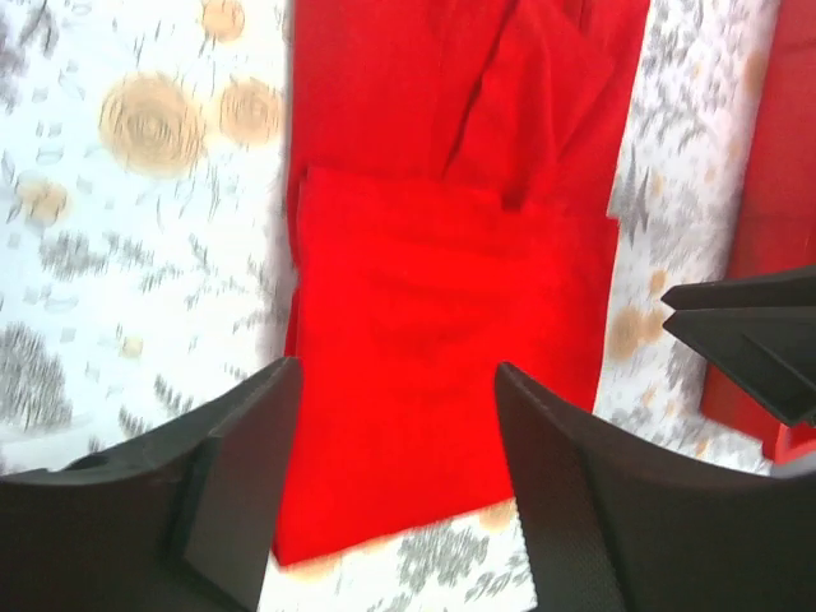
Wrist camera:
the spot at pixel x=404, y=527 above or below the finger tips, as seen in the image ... below
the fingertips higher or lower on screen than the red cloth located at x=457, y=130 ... lower
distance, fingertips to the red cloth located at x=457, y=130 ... 17 centimetres
